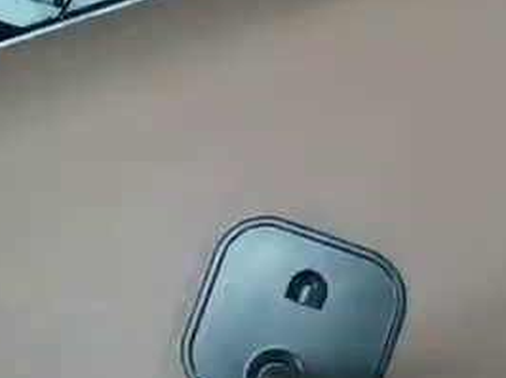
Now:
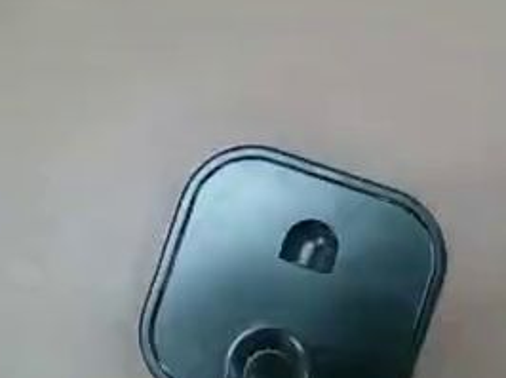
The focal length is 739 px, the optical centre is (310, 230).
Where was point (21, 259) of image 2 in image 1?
[95, 296]
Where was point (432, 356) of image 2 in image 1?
[397, 374]
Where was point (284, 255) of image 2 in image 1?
[288, 295]
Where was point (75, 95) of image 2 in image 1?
[138, 179]
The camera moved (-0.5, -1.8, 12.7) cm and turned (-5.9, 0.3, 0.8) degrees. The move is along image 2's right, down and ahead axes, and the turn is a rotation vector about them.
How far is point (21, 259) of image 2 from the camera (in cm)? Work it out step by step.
Same point in image 1: (95, 296)
Lens distortion: small
Without the rotation = (95, 296) rotated by (5.9, -0.3, -0.8) degrees = (92, 223)
Disparity in x = 92 − 21 = 71 px
Pixels from centre = 92 − 310 = -218 px
Depth = (focal length × move right − pixels from centre × move ahead) ÷ disparity = (739 × (-0.5) − (-218) × 12.7) ÷ 71 = (-369.5 − (-2768.6)) ÷ 71 = 2399.1 ÷ 71 = 33.8 cm
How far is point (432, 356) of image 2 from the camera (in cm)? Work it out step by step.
Same point in image 1: (397, 374)
Lens distortion: small
Without the rotation = (397, 374) rotated by (5.9, -0.3, -0.8) degrees = (393, 295)
Disparity in y = 295 − 356 = -61 px
Pixels from centre = 295 − 230 = 65 px
Depth = (focal length × move down − pixels from centre × move ahead) ÷ disparity = (739 × (-1.8) − 65 × 12.7) ÷ (-61) = (-1330.2 − 825.5) ÷ (-61) = -2155.7 ÷ (-61) = 35.3 cm
